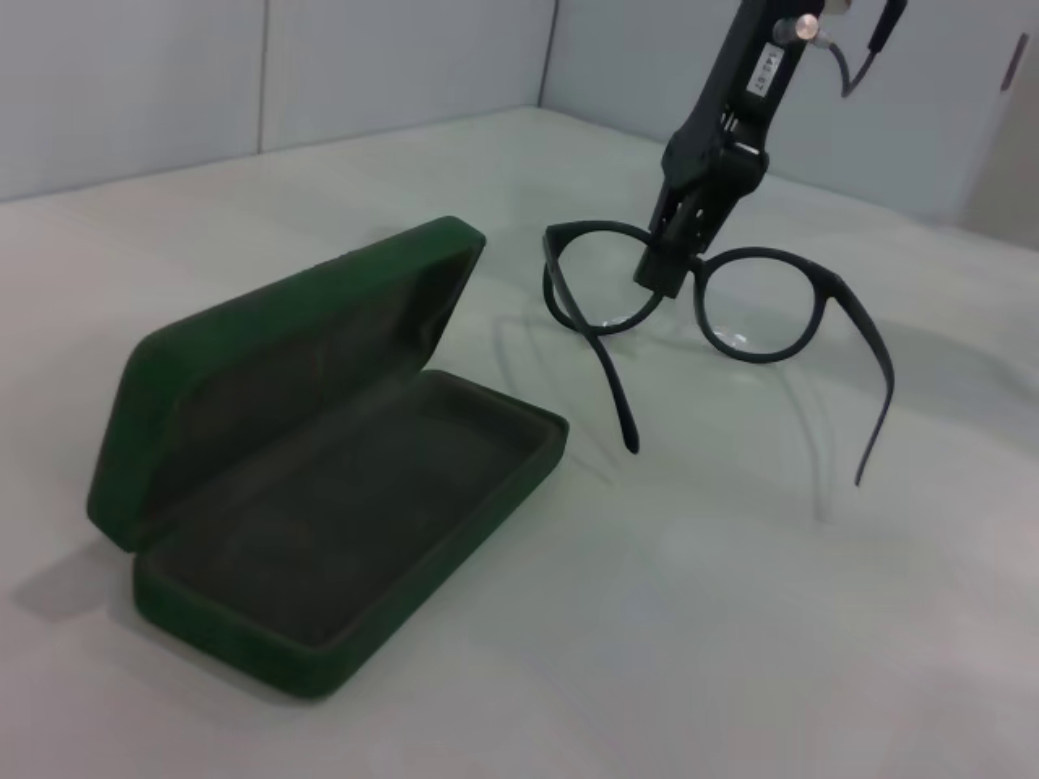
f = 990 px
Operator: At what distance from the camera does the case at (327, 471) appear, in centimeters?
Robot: 31.8 cm
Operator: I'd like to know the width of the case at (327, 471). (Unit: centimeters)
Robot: 9.9 cm
